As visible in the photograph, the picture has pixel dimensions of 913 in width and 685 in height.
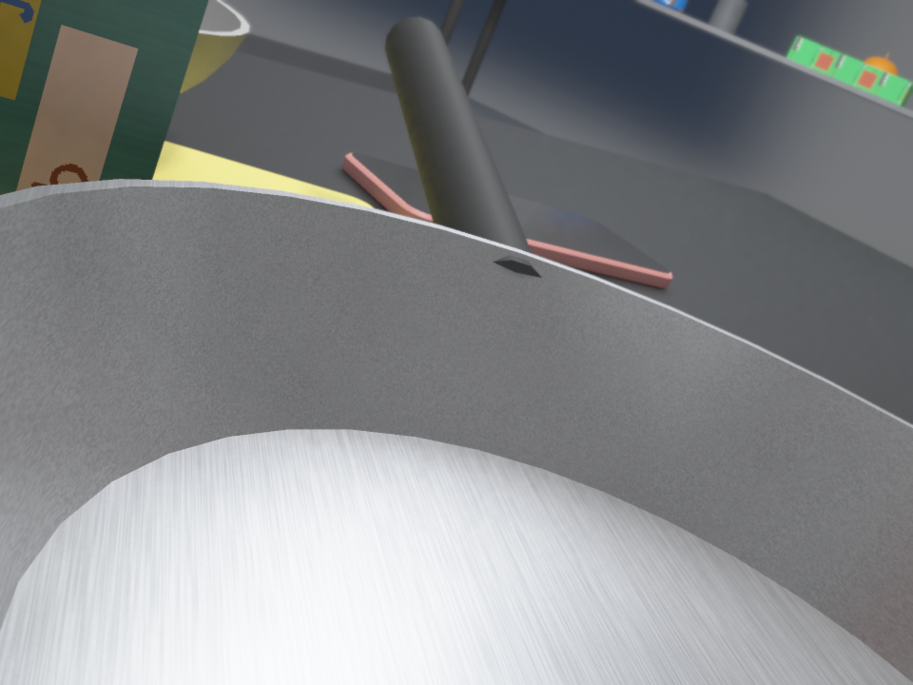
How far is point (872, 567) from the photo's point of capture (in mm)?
242

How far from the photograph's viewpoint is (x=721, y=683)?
0.648 feet

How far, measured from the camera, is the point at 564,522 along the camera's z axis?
0.23m

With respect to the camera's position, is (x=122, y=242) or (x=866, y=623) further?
(x=866, y=623)

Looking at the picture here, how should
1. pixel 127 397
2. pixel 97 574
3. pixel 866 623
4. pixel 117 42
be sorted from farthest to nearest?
pixel 866 623, pixel 117 42, pixel 127 397, pixel 97 574

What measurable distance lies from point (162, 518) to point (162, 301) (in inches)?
1.60

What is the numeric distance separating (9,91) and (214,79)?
1.178 ft

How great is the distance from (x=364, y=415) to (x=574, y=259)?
25.6 centimetres

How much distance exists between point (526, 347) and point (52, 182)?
0.358 ft

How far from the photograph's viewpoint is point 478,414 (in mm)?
250

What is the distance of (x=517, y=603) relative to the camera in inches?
7.68

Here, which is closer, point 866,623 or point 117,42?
point 117,42

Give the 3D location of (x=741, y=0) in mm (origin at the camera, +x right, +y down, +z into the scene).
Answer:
(450, -540, 1722)

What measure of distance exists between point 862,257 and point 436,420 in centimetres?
81.5

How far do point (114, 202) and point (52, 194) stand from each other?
0.01m

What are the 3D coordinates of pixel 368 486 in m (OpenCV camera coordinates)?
(-0.017, 0.028, 0.213)

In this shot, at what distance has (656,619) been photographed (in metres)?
0.21

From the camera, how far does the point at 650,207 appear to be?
2.417 feet

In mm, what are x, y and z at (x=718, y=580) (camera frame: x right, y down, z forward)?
(57, 52, 236)

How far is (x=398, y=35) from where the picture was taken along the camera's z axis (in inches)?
15.11

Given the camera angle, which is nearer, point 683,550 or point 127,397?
point 127,397

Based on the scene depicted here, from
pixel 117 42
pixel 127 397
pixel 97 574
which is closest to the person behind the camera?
pixel 97 574

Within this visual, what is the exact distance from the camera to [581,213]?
0.61m
